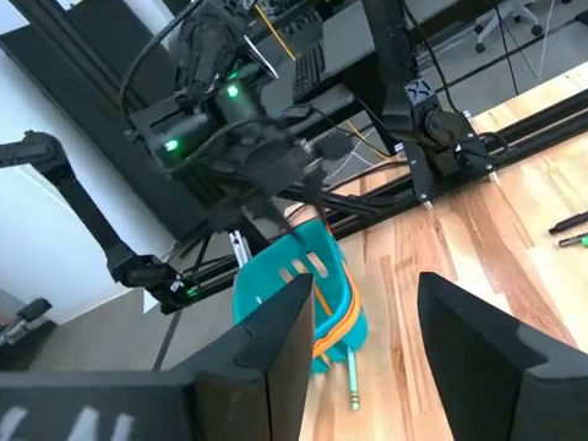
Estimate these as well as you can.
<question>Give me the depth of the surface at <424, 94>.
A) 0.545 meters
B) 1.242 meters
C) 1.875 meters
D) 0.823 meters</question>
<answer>A</answer>
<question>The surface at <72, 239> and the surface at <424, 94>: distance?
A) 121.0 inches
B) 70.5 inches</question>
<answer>A</answer>
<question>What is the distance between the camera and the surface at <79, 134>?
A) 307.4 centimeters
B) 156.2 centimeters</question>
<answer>A</answer>
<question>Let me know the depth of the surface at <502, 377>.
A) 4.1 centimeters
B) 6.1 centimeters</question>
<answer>B</answer>
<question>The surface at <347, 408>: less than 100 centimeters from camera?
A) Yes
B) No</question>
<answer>A</answer>
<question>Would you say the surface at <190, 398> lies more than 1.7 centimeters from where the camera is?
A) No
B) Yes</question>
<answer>B</answer>
